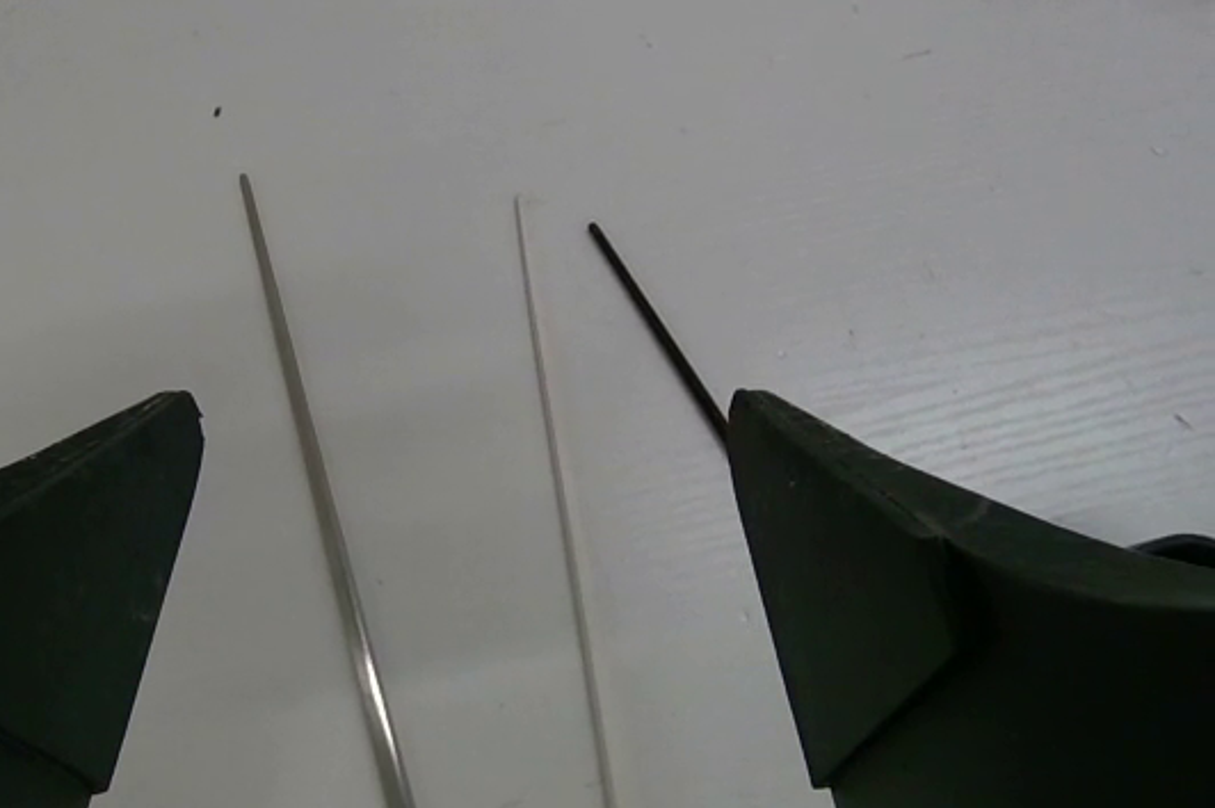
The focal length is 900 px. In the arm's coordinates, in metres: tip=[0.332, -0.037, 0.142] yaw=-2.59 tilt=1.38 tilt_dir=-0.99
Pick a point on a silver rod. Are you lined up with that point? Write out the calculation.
Silver rod: at (320, 485)
Where the gripper would land if lowered straight down: (539, 575)
Gap right in the picture ≈ -0.069 m
Gap up in the picture ≈ 0.031 m
Picture right, in the arm's axes = (cos(yaw), sin(yaw)) = (cos(-2.59), sin(-2.59)) = (-0.852, -0.524)
Picture up, in the arm's axes = (-sin(yaw), cos(yaw)) = (0.524, -0.852)
Move = gap right × picture right + gap up × picture up = -0.069 × (-0.852, -0.524) + 0.031 × (0.524, -0.852) = (0.075, 0.010) m
Target = tip + move = (0.332, -0.037) + (0.075, 0.010) = (0.407, -0.027) m
Length of the move = √(0.075² + 0.010²) = 0.076 m
Lined up (within 0.02 m)? 0.076 ≥ 0.02, so no
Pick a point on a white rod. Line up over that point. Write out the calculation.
White rod: at (562, 487)
Where the gripper would land if lowered straight down: (539, 575)
Gap right in the picture ≈ 0.008 m
Gap up in the picture ≈ 0.026 m
Picture right, in the arm's axes = (cos(yaw), sin(yaw)) = (cos(-2.59), sin(-2.59)) = (-0.852, -0.524)
Picture up, in the arm's axes = (-sin(yaw), cos(yaw)) = (0.524, -0.852)
Move = gap right × picture right + gap up × picture up = 0.008 × (-0.852, -0.524) + 0.026 × (0.524, -0.852) = (0.007, -0.026) m
Target = tip + move = (0.332, -0.037) + (0.007, -0.026) = (0.339, -0.063) m
Length of the move = √(0.007² + (-0.026)²) = 0.027 m
Lined up before moving (within 0.02 m)? 0.027 ≥ 0.02, so no
